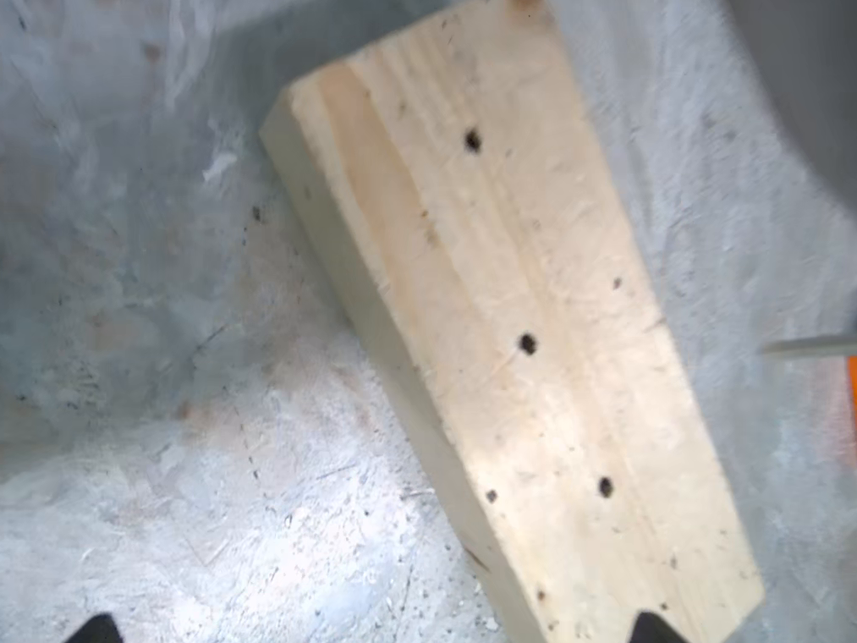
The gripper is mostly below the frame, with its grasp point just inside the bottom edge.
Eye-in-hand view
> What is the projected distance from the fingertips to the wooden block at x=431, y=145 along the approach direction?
Approx. 0.084 metres
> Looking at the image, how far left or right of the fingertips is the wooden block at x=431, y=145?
Right 0.015 metres
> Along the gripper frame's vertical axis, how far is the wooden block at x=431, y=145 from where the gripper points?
Up 0.058 metres
